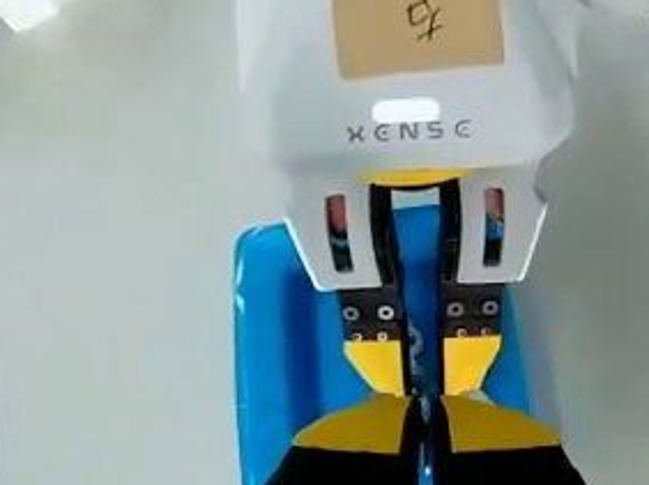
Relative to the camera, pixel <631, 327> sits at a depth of 0.218 metres.
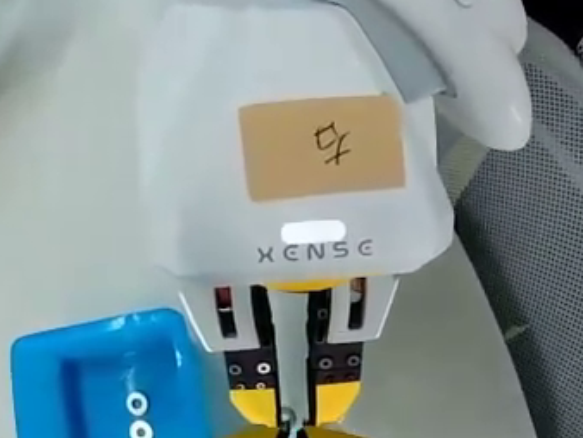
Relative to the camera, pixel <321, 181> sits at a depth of 0.054 metres.
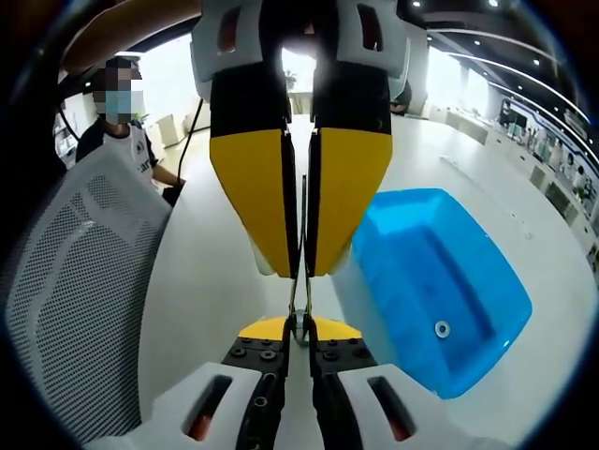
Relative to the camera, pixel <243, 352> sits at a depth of 0.066 metres.
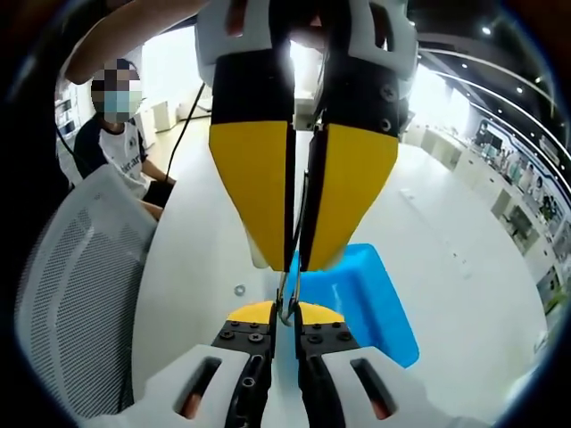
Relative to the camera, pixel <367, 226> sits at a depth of 0.334 metres.
